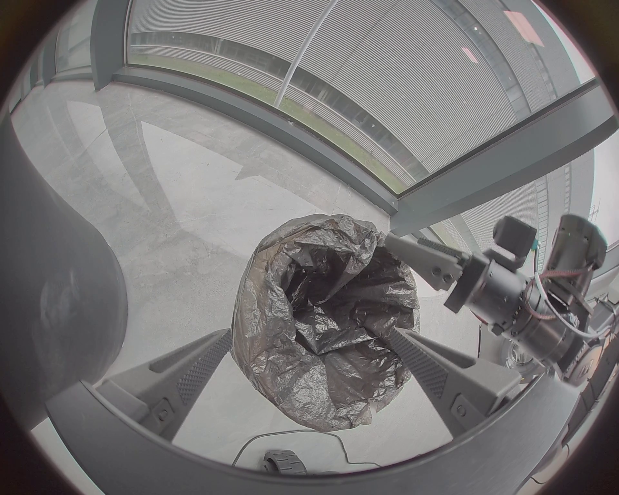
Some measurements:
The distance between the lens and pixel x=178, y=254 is 28.3 cm.
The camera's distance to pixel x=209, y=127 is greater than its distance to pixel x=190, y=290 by 10.2 cm.
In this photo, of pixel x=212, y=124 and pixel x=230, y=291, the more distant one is pixel x=212, y=124.
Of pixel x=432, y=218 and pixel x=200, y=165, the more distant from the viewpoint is pixel x=432, y=218.
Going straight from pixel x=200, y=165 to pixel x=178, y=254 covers 22.8 cm.
